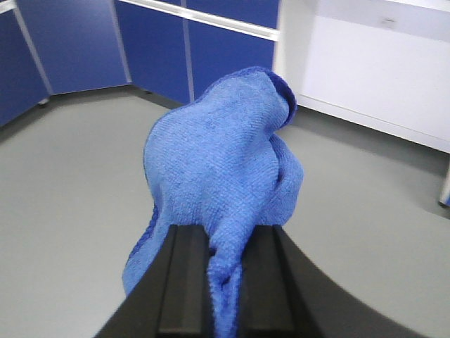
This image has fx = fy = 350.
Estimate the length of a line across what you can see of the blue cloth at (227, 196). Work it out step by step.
Actual size ~ 6.5 cm
Opposite edges: (143, 157), (283, 223)
Size in the image = sqrt((283 - 143)**2 + (223 - 157)**2) = 155 px
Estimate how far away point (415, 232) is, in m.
1.245
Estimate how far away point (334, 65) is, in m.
1.527
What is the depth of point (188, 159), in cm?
13.5
